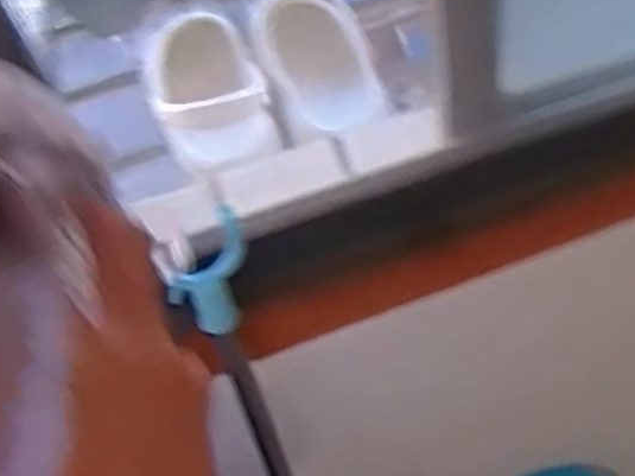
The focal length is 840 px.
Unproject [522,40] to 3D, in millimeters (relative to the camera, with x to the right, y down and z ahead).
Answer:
(145, -138, 561)

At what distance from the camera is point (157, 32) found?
0.835 meters

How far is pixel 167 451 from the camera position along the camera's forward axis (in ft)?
0.750

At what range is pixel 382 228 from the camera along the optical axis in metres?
0.603

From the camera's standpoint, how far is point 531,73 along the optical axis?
58.4 centimetres

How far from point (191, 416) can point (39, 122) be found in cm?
9.4

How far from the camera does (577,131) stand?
1.902ft

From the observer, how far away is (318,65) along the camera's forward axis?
3.013 ft

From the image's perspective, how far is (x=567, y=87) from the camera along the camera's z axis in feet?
1.956

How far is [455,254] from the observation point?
64.4cm

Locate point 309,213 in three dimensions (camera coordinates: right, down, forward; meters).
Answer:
(-0.002, -0.019, 0.569)

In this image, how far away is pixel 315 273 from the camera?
61.8cm

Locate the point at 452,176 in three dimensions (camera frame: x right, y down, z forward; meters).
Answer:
(0.099, -0.045, 0.582)
